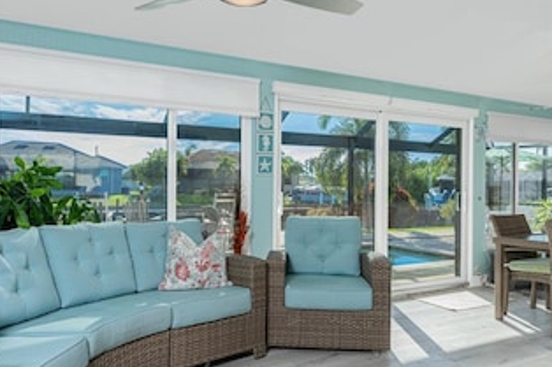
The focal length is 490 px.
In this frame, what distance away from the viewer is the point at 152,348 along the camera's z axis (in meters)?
2.74

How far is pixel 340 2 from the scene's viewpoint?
7.40ft

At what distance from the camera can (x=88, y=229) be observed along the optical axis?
3.08m

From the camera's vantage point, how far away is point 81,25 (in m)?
3.52

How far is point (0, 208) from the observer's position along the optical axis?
2906 millimetres

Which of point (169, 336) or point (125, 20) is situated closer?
point (169, 336)

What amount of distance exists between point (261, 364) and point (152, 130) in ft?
7.10

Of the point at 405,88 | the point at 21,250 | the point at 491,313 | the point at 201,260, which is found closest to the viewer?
the point at 21,250

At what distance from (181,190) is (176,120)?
0.63 metres

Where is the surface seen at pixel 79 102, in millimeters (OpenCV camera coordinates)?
(-1593, -654, 3866)

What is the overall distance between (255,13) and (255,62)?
1291 millimetres

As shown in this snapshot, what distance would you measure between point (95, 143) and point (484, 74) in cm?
380

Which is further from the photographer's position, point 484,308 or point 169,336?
point 484,308

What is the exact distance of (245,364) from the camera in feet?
10.6

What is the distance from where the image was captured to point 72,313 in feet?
8.55

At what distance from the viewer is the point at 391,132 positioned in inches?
222

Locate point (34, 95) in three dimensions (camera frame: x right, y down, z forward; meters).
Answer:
(-1.81, -0.66, 3.56)

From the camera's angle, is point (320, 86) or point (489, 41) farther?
point (320, 86)

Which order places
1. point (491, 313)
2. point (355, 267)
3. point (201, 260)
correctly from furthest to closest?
1. point (491, 313)
2. point (355, 267)
3. point (201, 260)

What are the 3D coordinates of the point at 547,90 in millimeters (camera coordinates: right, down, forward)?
(3087, -1063, 5679)

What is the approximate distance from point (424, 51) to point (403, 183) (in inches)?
76.2

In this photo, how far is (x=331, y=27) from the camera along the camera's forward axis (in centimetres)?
357

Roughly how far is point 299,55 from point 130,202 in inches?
77.8
